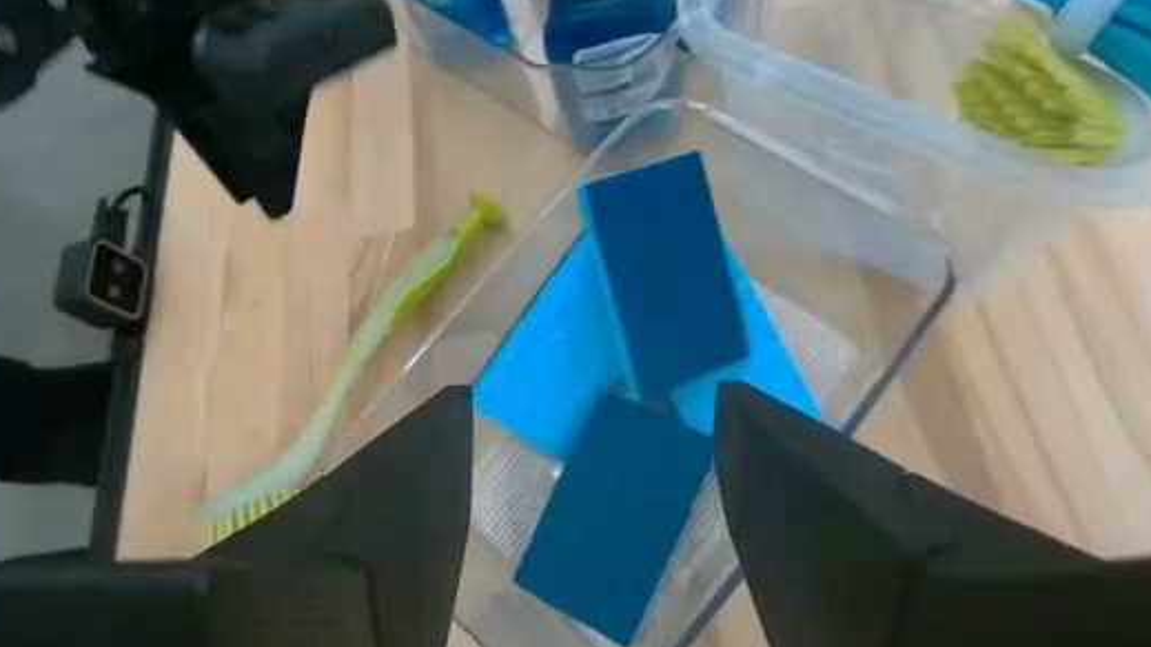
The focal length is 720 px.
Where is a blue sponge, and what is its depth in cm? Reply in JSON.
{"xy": [637, 464], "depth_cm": 34.5}
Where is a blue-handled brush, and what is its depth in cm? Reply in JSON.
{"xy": [1149, 23], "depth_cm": 22.9}
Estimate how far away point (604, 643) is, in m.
0.34
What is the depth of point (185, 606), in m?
0.04
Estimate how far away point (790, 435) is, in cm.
8.5
